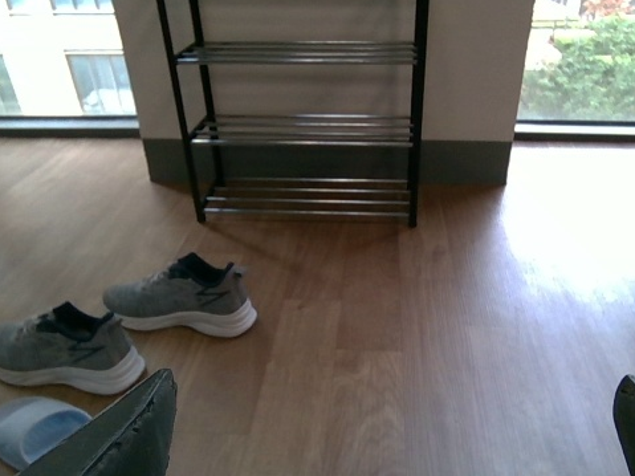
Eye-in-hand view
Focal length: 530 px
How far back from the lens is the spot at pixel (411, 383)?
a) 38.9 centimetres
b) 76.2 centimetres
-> b
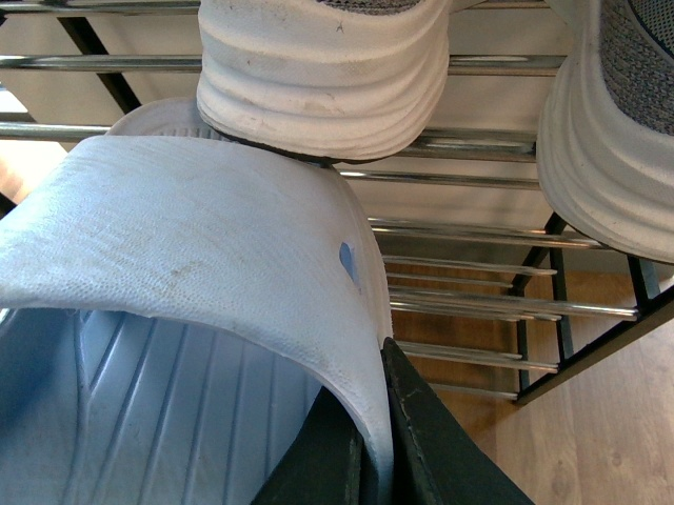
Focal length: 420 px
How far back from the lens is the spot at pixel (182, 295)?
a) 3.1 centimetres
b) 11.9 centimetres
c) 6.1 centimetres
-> c
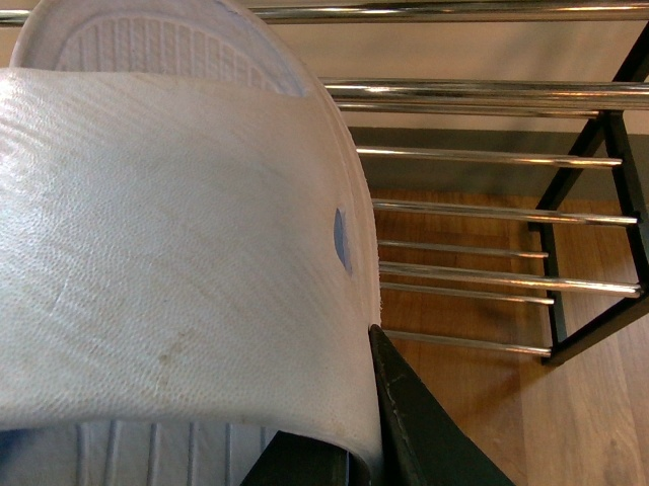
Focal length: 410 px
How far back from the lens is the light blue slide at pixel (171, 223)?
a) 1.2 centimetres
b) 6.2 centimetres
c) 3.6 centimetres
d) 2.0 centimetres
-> b
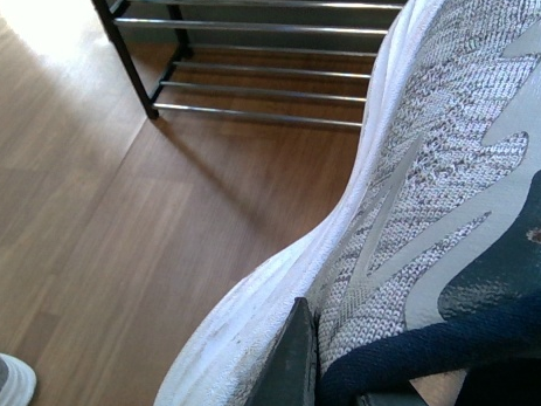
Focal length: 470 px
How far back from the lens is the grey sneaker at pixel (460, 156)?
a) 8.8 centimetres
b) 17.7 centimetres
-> a
